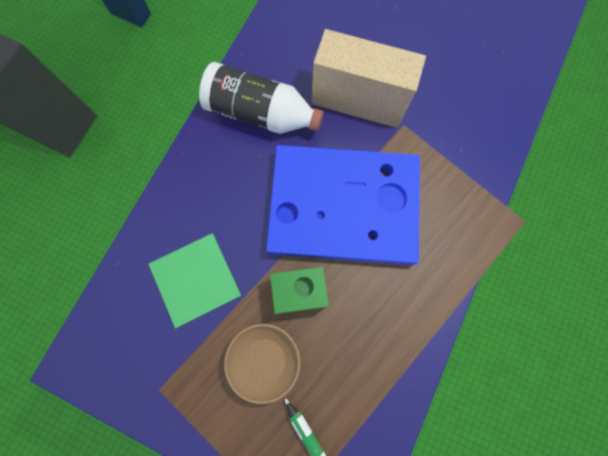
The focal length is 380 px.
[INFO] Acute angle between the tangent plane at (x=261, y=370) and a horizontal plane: 0 deg
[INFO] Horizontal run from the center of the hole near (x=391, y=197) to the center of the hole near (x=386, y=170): 4.2 centimetres
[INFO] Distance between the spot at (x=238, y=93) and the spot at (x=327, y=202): 19.9 centimetres
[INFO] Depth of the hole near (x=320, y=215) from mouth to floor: 1.1 centimetres
